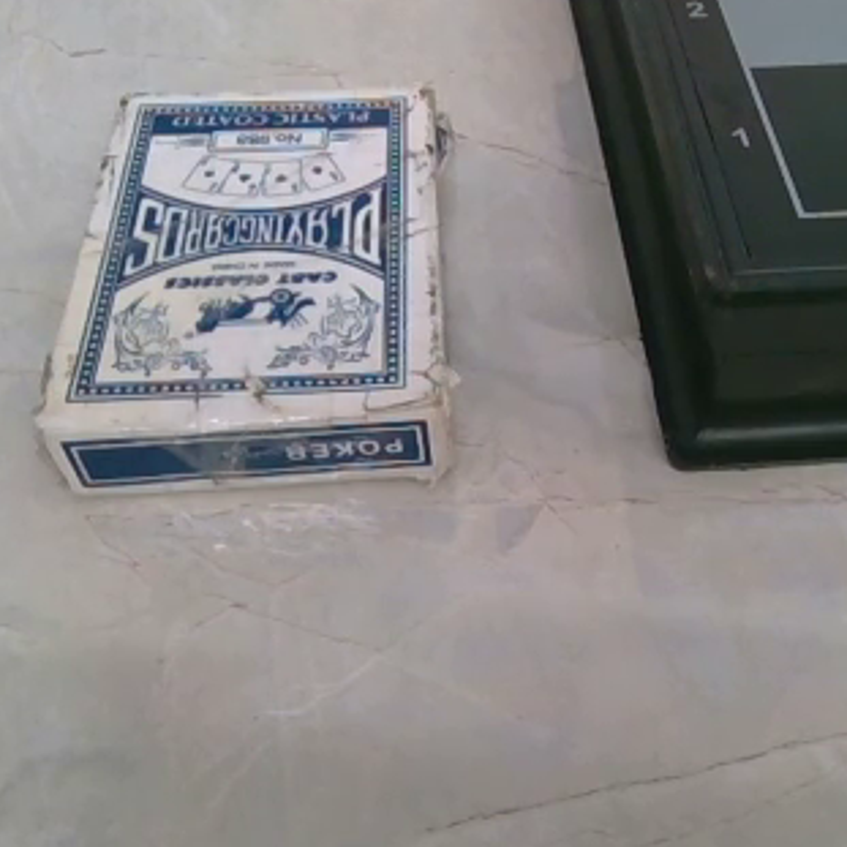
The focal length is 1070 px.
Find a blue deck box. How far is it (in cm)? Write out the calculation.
Location: (246, 290)
Endpoints: (68, 294), (438, 284)
Apparent span = √((438 − 68)² + (294 − 284)²) = 370 px
True span ≈ 6.6 cm
Depth = focal length × true span ÷ apparent span = 1070 × 6.6 ÷ 370 = 19.1 cm
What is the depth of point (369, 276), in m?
0.19
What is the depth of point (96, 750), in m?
0.16
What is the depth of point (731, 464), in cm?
18.7
